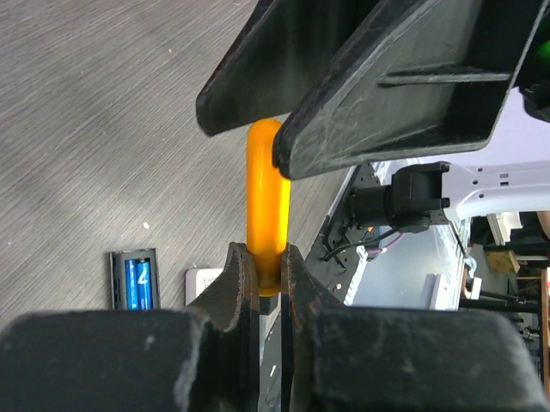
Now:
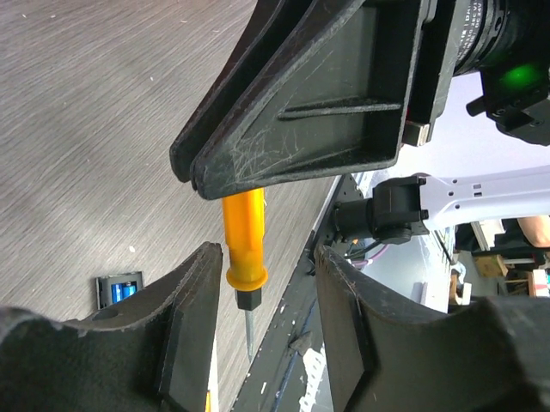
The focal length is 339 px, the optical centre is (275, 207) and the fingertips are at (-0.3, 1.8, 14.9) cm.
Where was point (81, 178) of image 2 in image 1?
[96, 151]
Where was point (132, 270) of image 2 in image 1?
[146, 247]
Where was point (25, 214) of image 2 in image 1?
[40, 184]
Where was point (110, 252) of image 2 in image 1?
[124, 227]
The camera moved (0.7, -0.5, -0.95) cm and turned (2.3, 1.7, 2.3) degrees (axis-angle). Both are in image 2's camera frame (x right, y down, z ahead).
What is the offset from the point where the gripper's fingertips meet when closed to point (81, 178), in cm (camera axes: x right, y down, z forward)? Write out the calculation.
Same point in image 1: (96, 151)
Lens distortion: small
With the camera's turn undone = (96, 151) rotated by (-2.3, -1.7, -2.3) degrees = (82, 172)
Parallax in y = 172 - 178 = -6 px, too small to triangulate
Depth by eye ~ 27.4 cm
Right of the camera ~ -15.9 cm
Down from the camera ~ -2.4 cm
Offset = (right, down, depth) - fingertips = (-15.9, -2.4, 27.4) - (-0.3, 1.8, 14.9) = (-15.6, -4.2, 12.5) cm
Would the fingertips close on that exact spot? no
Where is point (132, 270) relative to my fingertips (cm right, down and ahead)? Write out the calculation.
Same point in image 1: (146, 247)
Lens distortion: small
With the camera's turn undone = (146, 247) rotated by (-2.3, -1.7, -2.3) degrees = (136, 267)
Parallax in x = 136 - 132 = 4 px, too small to triangulate
Depth by eye ~ 29.5 cm
Right of the camera ~ -12.6 cm
Down from the camera ~ 5.5 cm
Offset = (right, down, depth) - fingertips = (-12.6, 5.5, 29.5) - (-0.3, 1.8, 14.9) = (-12.3, 3.7, 14.6) cm
Would the fingertips close on that exact spot? no
